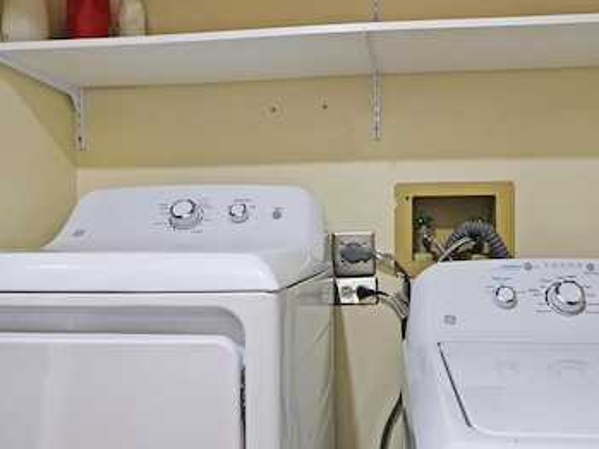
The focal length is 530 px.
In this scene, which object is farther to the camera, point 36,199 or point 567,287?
point 36,199

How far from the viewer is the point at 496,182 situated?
1362 mm

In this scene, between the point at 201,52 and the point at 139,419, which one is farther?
the point at 201,52

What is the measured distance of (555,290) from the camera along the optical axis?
106cm

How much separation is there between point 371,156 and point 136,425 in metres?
0.94

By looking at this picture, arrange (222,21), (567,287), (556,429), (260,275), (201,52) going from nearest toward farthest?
(556,429) → (260,275) → (567,287) → (201,52) → (222,21)

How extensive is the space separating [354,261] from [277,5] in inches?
29.0

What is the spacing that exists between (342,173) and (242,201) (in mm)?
287

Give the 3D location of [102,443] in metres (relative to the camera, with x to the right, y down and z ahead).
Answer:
(-0.26, 0.29, 0.72)

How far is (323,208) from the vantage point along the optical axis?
4.71ft

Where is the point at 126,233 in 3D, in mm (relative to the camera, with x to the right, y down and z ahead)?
(-427, 26, 1373)

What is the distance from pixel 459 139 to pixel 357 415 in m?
0.81

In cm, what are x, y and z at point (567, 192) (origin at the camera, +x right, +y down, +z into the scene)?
(71, -8, 134)

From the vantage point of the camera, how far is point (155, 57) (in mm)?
1314

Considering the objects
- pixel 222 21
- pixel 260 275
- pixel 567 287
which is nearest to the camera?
pixel 260 275

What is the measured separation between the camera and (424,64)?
4.37ft

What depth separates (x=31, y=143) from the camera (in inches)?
55.8

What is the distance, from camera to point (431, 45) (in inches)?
47.1

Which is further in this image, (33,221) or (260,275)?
(33,221)

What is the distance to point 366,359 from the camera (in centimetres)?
142

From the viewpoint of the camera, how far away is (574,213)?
1.33m

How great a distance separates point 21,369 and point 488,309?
33.1 inches

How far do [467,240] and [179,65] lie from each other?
0.86 m
